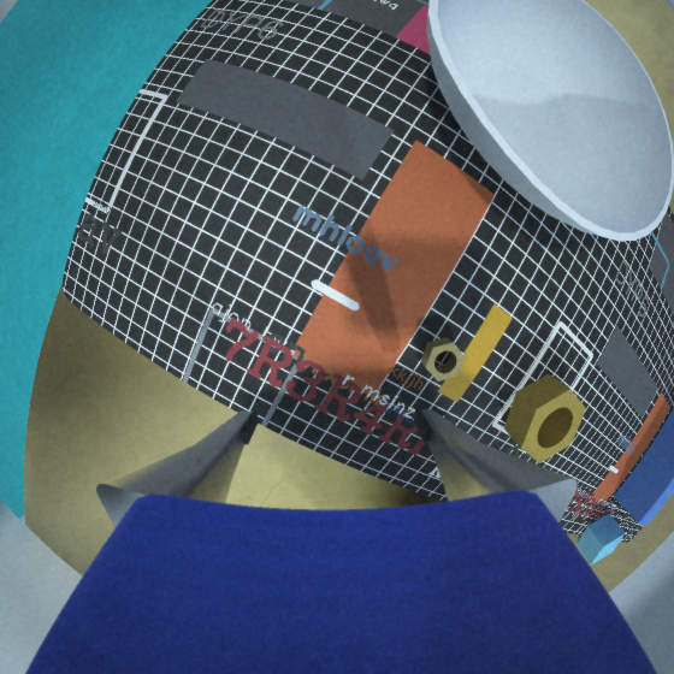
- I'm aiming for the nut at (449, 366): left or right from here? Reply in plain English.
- I'm going with right.
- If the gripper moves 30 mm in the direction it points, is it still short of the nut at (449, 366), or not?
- no
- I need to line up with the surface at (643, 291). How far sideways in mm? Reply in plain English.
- 198 mm right, approximately.
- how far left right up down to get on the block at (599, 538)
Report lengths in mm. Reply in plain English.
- Roughly 244 mm right and 159 mm down.
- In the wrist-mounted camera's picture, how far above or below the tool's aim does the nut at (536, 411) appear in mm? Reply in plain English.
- Move 2 mm down.
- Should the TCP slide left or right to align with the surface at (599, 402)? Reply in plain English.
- Right, as far as I can tell.
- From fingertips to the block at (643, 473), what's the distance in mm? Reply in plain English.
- 291 mm away.
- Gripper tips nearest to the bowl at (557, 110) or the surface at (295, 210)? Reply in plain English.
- It would be the surface at (295, 210).
